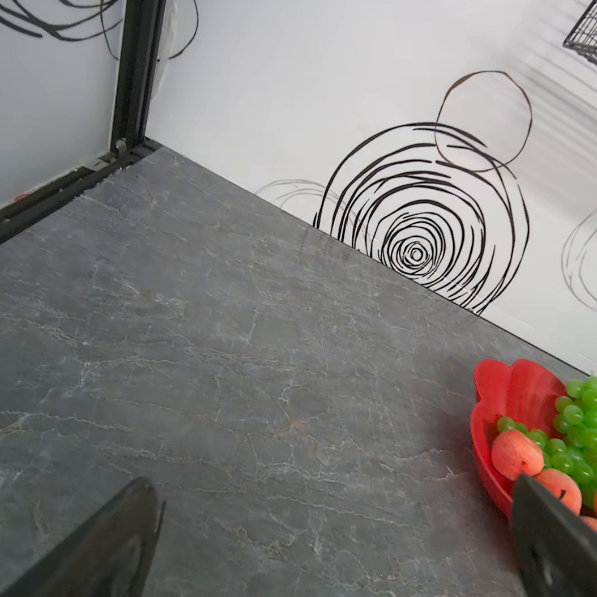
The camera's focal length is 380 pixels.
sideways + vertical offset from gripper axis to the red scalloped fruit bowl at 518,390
Right 206 mm, then down 212 mm
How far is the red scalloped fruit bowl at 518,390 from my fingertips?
Approximately 396 mm
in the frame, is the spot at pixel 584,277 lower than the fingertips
No
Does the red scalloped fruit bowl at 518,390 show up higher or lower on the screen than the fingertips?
Higher
